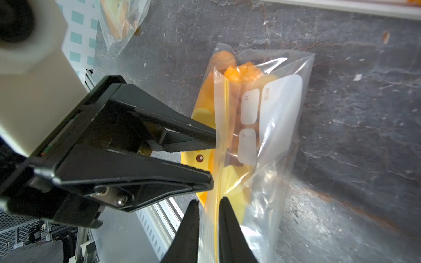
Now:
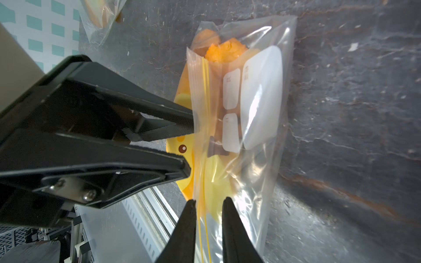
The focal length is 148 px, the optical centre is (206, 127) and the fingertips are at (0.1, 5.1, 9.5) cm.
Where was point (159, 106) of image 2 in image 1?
[187, 126]
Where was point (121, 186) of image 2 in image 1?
[149, 193]
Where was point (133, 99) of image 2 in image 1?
[165, 118]
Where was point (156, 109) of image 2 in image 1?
[184, 128]
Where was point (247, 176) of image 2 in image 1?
[260, 186]
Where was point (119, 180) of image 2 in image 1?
[148, 189]
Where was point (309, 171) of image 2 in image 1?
[316, 184]
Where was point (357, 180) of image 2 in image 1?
[360, 194]
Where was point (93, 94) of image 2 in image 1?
[130, 112]
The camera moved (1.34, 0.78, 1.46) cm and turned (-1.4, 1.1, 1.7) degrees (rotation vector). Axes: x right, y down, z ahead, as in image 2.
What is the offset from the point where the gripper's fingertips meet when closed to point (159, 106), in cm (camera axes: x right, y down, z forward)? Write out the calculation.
Match in image 1: (187, 126)
Lens distortion: small
Corrected for the turn = (187, 126) rotated by (1.4, -1.1, -1.7) degrees = (184, 123)
Parallax in x = 184 − 159 = 25 px
Pixels from centre = 184 − 206 = -22 px
Depth = (focal length × move right − pixels from centre × move ahead) ÷ parallax = (148 × 1.34 − (-22) × 1.46) ÷ 25 = (198.32 − (-32.12)) ÷ 25 = 230.44 ÷ 25 = 9.2 cm
Right of the camera = (x − centre x) × depth ÷ focal length = (159 − 206) × 9.2 ÷ 148 = -2.9 cm
Down from the camera = (y − centre y) × depth ÷ focal length = (106 − 127) × 9.2 ÷ 148 = -1.3 cm
From the fingertips = (right, down, depth) − fingertips = (-2.9, -1.3, 9.2) − (0.1, 5.1, 9.5) = (-3.0, -6.4, -0.3) cm
Would the fingertips close on that exact spot? no
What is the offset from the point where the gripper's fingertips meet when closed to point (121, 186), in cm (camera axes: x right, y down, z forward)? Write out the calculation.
Match in image 1: (149, 193)
Lens distortion: small
Corrected for the turn = (149, 193) rotated by (1.4, -1.1, -1.7) degrees = (148, 191)
Parallax in x = 148 − 121 = 27 px
Pixels from centre = 148 − 206 = -58 px
Depth = (focal length × move right − pixels from centre × move ahead) ÷ parallax = (148 × 1.34 − (-58) × 1.46) ÷ 27 = (198.32 − (-84.68)) ÷ 27 = 283 ÷ 27 = 10.5 cm
Right of the camera ≈ -6.1 cm
Down from the camera ≈ 3.9 cm
From the fingertips = (right, down, depth) − fingertips = (-6.1, 3.9, 10.5) − (0.1, 5.1, 9.5) = (-6.2, -1.2, 1.0) cm
Would the fingertips close on that exact spot? no
